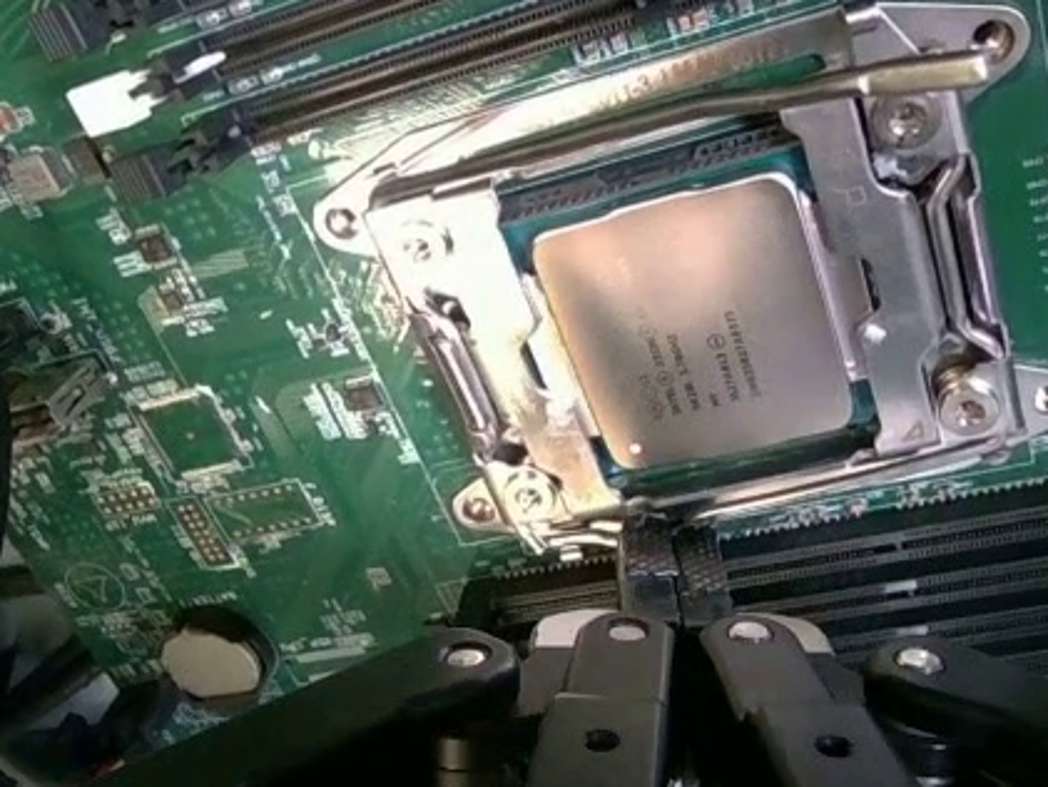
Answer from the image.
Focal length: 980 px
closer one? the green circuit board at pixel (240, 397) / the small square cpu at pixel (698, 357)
small square cpu
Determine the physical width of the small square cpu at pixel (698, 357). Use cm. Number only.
3.8
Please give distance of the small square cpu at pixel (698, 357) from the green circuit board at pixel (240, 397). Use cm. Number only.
8.0
